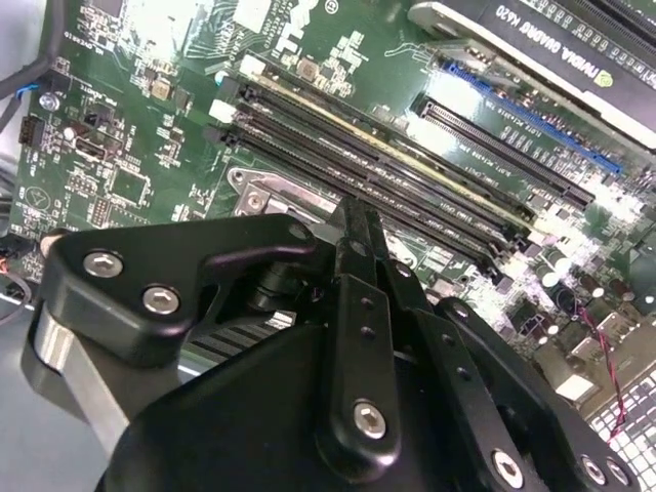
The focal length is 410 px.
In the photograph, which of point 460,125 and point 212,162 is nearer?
point 460,125

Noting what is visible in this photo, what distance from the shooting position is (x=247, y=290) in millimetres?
106

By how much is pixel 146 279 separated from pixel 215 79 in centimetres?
12.8

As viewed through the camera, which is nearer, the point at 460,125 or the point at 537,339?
the point at 460,125

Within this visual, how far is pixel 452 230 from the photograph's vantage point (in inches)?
7.82

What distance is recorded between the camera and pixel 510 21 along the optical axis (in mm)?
100

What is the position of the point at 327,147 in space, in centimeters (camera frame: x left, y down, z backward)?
(0.0, -4.4, -18.5)

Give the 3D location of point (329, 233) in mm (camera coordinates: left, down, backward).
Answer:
(-1, -3, -133)

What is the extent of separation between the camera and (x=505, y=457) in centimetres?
6.8

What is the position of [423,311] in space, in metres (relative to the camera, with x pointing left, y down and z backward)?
(-0.026, 0.018, -0.108)

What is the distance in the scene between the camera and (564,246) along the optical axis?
205 mm

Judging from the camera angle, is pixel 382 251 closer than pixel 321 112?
Yes

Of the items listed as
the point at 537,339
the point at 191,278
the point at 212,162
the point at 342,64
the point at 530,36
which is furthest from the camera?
the point at 537,339

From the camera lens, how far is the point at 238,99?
0.548ft

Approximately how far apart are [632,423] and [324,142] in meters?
0.195

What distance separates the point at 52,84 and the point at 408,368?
0.190 meters

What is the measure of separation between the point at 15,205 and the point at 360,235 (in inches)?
7.30

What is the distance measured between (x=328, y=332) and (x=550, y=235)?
16.4cm

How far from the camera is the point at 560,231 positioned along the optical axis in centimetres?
20.1

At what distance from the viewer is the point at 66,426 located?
0.185 metres

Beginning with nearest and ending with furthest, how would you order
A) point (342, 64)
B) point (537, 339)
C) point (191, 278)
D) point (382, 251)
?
1. point (191, 278)
2. point (382, 251)
3. point (342, 64)
4. point (537, 339)

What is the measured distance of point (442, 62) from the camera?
0.168 meters

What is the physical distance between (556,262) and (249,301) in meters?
0.165
